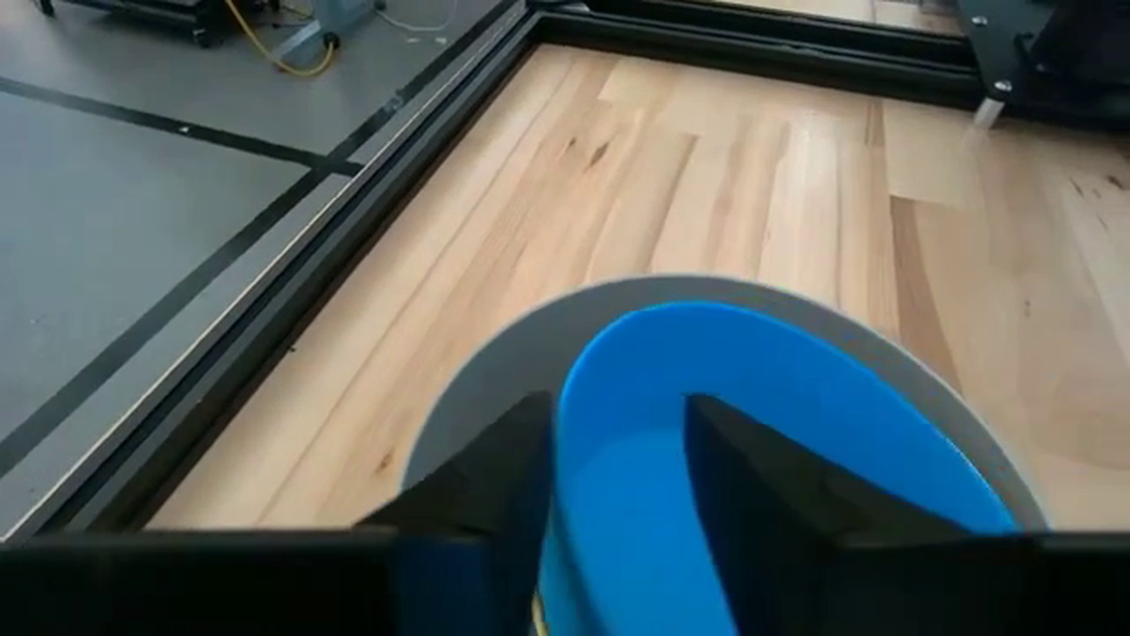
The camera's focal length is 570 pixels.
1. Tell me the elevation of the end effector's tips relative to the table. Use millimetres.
~96 mm
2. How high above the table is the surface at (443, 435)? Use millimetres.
~54 mm
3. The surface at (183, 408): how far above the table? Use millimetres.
~17 mm
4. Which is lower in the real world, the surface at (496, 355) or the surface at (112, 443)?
The surface at (112, 443)
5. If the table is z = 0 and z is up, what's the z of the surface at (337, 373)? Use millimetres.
~0 mm
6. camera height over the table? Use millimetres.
~191 mm
